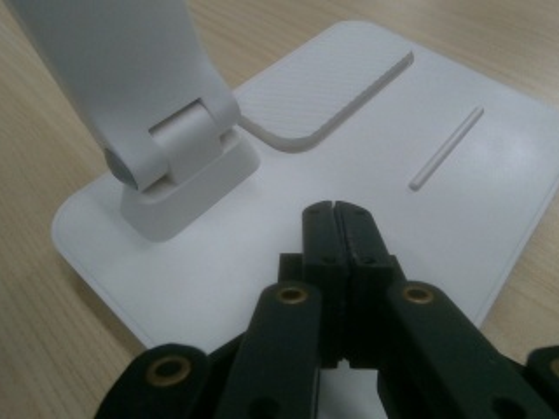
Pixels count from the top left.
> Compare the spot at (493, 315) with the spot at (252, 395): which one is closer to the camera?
the spot at (252, 395)
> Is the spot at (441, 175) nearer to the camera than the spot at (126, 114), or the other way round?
the spot at (126, 114)
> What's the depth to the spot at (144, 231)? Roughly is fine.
around 119 millimeters
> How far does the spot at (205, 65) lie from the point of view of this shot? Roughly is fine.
around 108 millimeters
